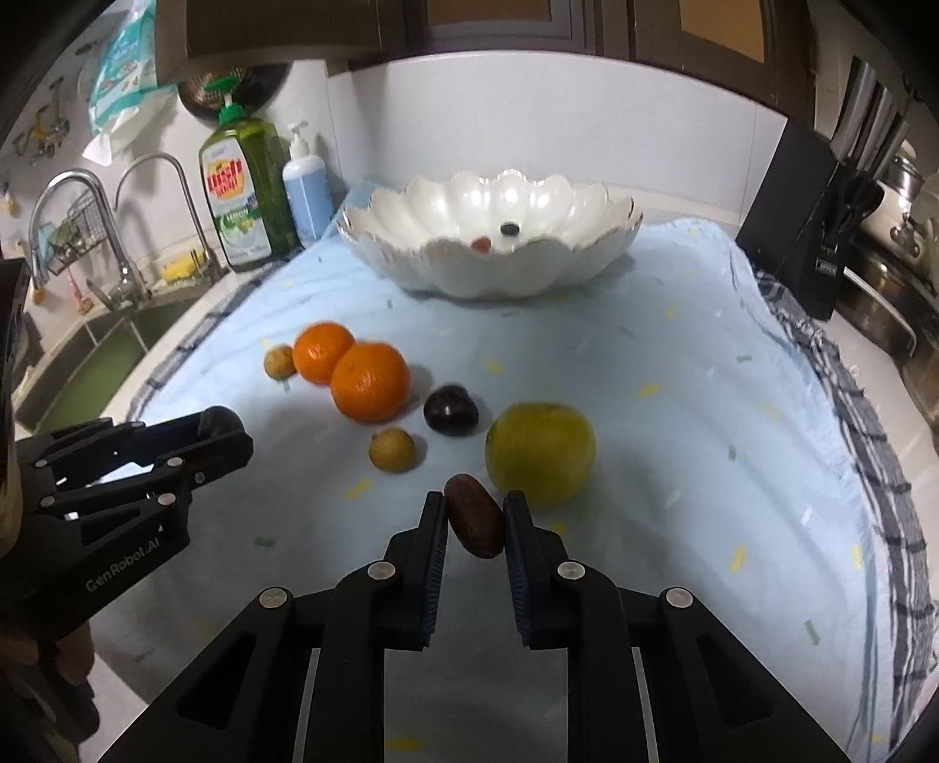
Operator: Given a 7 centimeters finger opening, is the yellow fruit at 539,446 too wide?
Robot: no
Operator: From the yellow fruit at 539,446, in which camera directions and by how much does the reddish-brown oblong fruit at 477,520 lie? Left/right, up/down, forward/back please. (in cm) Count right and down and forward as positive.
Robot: -2.4, 1.9, -3.2
